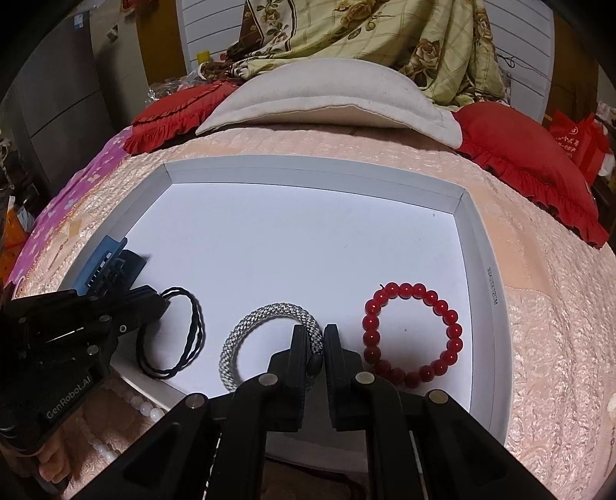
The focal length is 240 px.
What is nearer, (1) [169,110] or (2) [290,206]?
(2) [290,206]

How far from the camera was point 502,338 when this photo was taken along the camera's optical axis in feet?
0.312

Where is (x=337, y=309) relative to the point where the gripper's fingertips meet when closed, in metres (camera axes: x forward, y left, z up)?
(0.012, -0.016, 0.014)

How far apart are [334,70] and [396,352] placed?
38.5cm

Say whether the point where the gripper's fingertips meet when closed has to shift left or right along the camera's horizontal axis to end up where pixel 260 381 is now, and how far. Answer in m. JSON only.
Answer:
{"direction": "left", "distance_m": 0.018}

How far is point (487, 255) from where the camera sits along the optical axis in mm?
130

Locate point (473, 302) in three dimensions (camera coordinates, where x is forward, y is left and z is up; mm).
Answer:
(134, -112, -20)

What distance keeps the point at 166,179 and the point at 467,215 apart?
33.2 centimetres

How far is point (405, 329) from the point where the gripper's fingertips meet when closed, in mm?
56

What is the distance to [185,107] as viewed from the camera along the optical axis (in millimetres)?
330

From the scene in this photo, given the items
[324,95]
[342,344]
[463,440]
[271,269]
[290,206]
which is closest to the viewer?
[463,440]

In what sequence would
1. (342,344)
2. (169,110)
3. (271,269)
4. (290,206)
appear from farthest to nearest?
(169,110), (290,206), (271,269), (342,344)

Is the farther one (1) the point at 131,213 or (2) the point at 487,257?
(1) the point at 131,213

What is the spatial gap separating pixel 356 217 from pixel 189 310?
5.76 inches

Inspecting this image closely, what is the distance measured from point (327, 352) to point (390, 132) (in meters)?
0.350

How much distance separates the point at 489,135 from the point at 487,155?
4.5 cm

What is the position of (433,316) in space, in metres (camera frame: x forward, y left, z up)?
(0.134, -0.077, -0.027)

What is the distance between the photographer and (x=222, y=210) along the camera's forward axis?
20.6 centimetres

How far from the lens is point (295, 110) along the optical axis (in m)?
0.290

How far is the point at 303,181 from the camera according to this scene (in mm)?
215

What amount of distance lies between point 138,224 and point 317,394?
251 millimetres

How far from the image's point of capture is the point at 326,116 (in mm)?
294

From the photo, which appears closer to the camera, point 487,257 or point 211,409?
point 211,409

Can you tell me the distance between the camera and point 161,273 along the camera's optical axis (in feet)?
0.543

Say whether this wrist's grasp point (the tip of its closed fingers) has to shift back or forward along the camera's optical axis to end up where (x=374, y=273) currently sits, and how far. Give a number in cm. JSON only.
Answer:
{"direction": "forward", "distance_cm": 2.7}

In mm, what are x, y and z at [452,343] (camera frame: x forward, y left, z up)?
(118, -84, -42)

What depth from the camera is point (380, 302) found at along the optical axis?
5.35 inches
